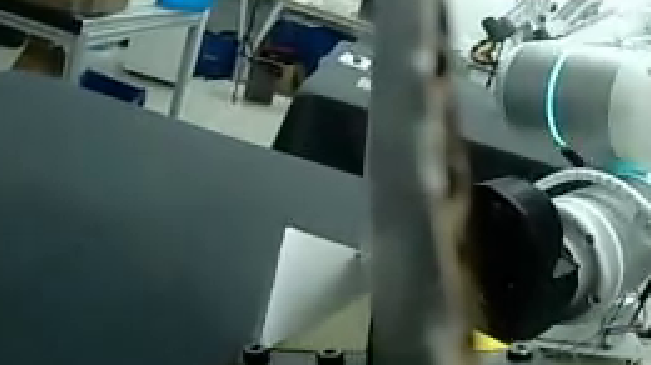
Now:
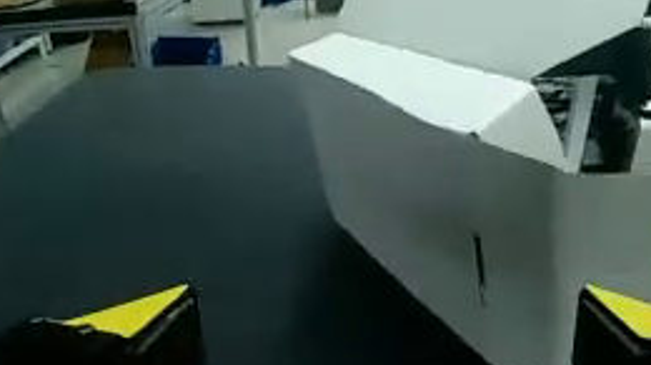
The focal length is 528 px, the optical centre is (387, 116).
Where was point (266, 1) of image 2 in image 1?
[199, 72]
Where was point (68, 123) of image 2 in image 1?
out of view
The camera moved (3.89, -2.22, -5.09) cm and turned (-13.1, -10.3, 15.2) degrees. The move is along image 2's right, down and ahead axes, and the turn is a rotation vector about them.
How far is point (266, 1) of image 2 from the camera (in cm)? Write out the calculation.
In image 1: (199, 72)
Lens distortion: too large to triangulate
Estimated depth ≈ 399.1 cm
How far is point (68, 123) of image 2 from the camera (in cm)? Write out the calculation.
In image 1: out of view, so can't triangulate
Estimated depth ≈ 63.9 cm
